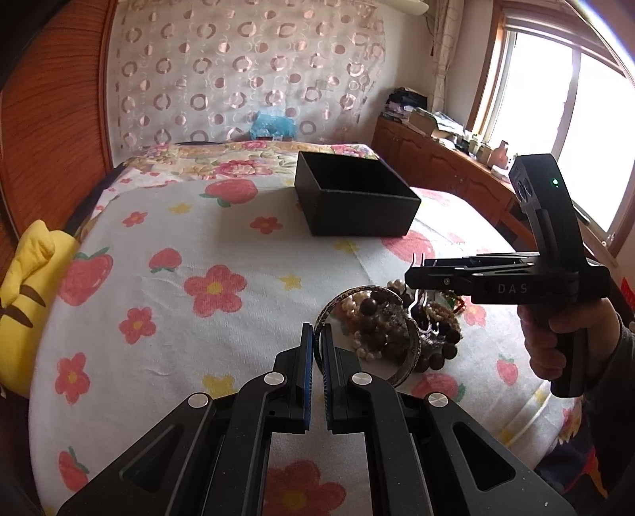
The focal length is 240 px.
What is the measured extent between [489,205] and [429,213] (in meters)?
1.143

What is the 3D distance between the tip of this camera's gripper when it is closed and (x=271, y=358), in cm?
5.0

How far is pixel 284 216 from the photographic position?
28.5 cm

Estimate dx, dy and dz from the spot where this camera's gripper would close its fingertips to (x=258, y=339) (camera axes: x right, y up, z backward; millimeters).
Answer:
(-43, -16, -38)

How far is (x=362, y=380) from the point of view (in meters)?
0.078

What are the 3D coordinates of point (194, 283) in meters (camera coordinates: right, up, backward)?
(-0.106, -0.011, -0.193)

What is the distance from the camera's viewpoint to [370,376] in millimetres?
80

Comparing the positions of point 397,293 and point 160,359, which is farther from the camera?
point 397,293

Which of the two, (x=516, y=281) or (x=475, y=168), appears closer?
(x=516, y=281)

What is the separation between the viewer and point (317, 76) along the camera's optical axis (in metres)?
1.549

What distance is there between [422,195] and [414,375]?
0.364m

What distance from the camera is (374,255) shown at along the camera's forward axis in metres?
0.260

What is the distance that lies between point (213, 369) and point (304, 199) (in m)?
0.214

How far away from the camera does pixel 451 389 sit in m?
0.158

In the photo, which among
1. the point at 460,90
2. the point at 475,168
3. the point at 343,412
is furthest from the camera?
the point at 460,90

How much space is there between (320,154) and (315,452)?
33.8 centimetres

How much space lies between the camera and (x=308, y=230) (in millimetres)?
273

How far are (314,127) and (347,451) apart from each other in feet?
7.258

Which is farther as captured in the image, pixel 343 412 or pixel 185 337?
pixel 185 337

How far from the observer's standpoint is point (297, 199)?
0.319 metres

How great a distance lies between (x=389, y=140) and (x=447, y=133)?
0.590m

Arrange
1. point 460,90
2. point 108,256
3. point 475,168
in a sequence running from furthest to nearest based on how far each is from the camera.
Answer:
point 460,90 → point 475,168 → point 108,256

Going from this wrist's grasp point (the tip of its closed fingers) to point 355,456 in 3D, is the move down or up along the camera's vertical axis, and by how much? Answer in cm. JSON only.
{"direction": "down", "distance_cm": 8.1}

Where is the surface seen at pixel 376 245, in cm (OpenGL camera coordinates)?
(6.8, 2.8, -27.4)

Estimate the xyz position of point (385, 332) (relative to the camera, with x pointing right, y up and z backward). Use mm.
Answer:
(50, -46, -172)

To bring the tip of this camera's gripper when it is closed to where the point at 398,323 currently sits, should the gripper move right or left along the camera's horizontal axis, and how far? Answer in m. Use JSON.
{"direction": "right", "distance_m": 0.060}

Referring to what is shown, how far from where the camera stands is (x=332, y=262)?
0.241 meters
